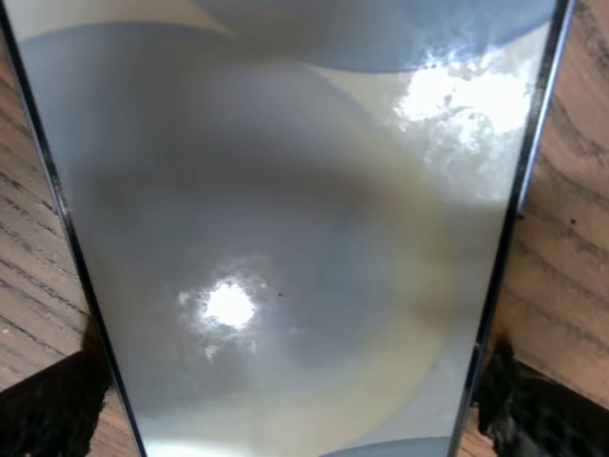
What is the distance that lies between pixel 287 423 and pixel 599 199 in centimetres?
7.7

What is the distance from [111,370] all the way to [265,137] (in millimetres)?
62

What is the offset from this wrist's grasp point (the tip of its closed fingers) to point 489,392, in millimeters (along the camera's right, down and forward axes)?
(46, 5, 3)

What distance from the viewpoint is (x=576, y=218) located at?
7.7 centimetres

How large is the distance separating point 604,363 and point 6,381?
14.1cm

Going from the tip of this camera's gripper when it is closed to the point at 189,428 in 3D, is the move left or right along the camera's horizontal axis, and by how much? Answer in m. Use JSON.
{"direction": "left", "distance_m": 0.024}

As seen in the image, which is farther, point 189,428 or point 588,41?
point 189,428

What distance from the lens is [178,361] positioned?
8.4cm

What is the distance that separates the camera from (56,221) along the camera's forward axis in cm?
7.7

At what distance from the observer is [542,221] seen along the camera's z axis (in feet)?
0.253

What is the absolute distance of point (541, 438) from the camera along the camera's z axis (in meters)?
0.077

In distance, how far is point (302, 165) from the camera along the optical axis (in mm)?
66

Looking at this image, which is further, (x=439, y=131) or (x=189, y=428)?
(x=189, y=428)

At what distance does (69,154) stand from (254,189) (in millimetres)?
29

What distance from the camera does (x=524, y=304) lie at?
0.283ft

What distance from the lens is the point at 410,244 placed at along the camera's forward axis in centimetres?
7.2

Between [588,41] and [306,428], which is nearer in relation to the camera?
[588,41]

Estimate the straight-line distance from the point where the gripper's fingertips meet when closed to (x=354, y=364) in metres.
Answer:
0.018

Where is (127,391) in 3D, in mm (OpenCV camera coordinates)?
(-39, 36, 89)

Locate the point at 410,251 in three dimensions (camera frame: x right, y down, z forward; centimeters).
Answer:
(1.9, 0.4, 7.3)

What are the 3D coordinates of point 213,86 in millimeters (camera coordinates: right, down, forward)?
(-13, -21, 60)

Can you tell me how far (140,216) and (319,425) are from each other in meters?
0.060

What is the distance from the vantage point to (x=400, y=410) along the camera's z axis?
8.9 cm
